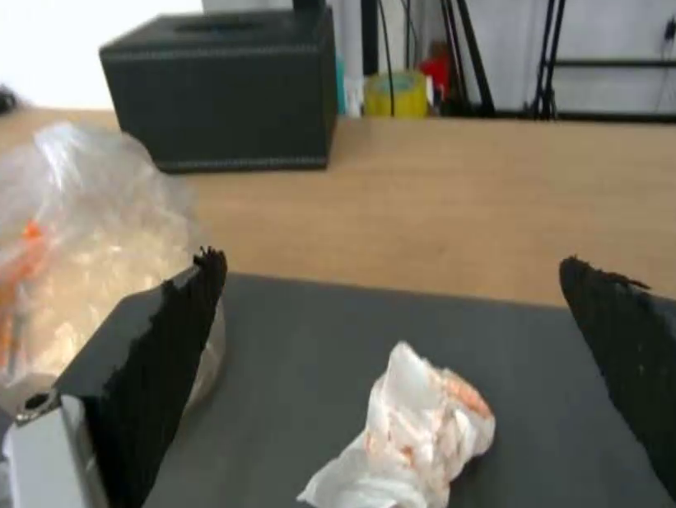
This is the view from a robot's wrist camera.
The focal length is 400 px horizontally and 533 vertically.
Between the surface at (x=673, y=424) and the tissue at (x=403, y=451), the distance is 98 millimeters.
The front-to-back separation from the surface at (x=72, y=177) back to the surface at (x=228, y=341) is 73 millimeters.
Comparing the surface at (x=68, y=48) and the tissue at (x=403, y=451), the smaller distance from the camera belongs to the tissue at (x=403, y=451).
